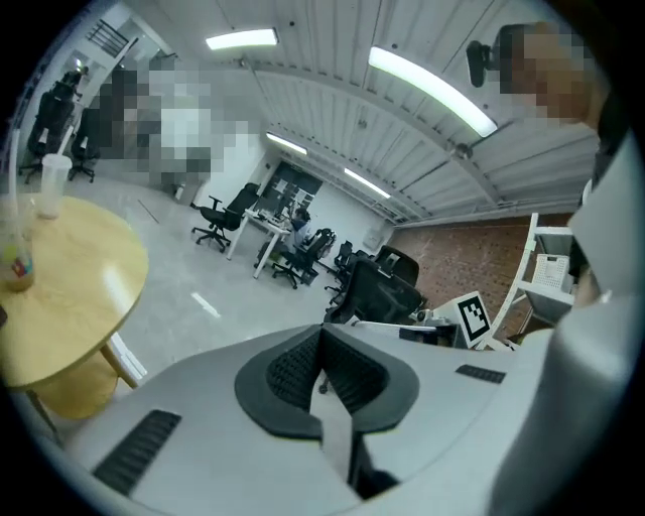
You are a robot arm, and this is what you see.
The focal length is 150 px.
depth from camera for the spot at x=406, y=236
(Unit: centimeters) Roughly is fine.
About 373 centimeters.

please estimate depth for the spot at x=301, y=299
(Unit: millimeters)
That's 2149 millimeters.

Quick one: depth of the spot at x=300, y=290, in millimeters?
Approximately 2410 millimeters.

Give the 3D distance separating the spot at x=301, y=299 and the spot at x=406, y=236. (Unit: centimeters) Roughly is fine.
Approximately 323 centimeters.

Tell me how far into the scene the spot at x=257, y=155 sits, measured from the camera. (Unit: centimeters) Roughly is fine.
Estimated at 358 centimeters.

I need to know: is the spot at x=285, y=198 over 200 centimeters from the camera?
yes

